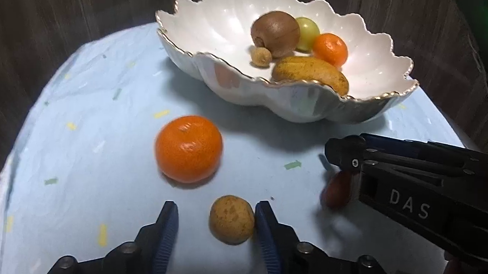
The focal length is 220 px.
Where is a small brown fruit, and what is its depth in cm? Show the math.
Pixel: (232, 219)
Endpoints: (208, 218), (254, 221)
Size in the image = √((254 − 208)² + (221 − 218)²) = 46 px
Physical size ≈ 2.5 cm
Depth = focal length × physical size / size in the image = 220 × 2.5 / 46 = 12.0 cm
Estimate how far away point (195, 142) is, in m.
0.131
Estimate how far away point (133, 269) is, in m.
0.067
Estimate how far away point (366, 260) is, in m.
0.063
